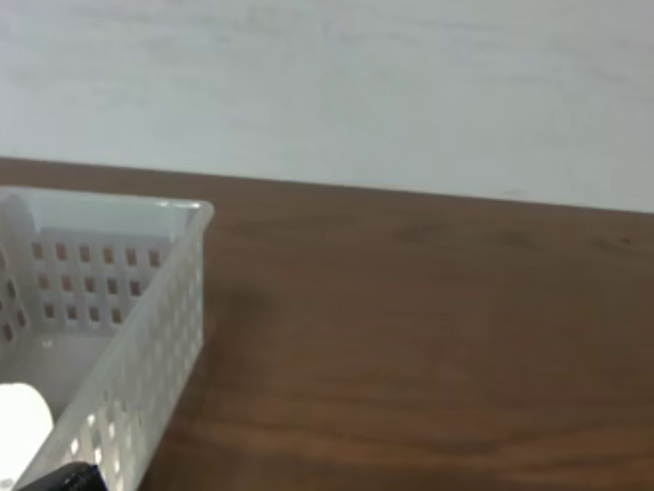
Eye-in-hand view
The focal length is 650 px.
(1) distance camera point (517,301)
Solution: 46.0 cm
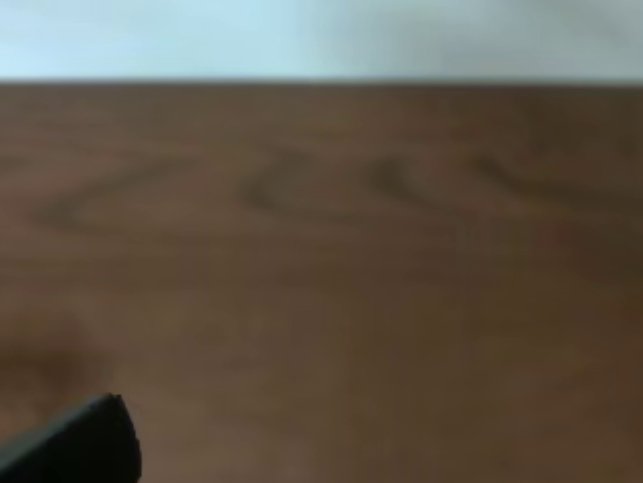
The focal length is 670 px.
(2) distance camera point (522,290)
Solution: 44.5 cm
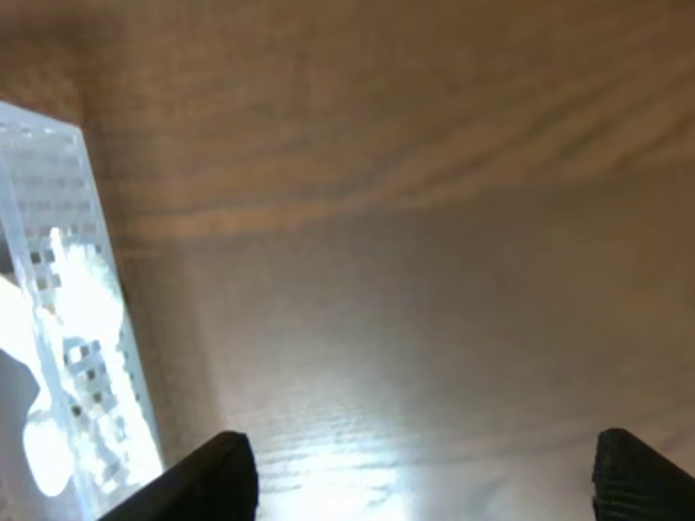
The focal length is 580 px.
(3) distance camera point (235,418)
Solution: 38.7 cm
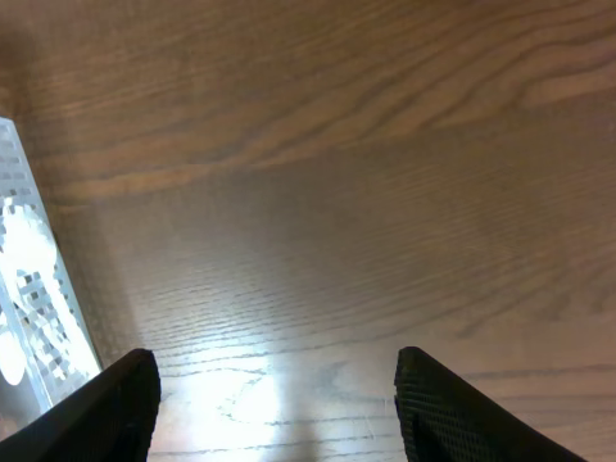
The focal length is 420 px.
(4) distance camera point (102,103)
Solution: 33.2 cm
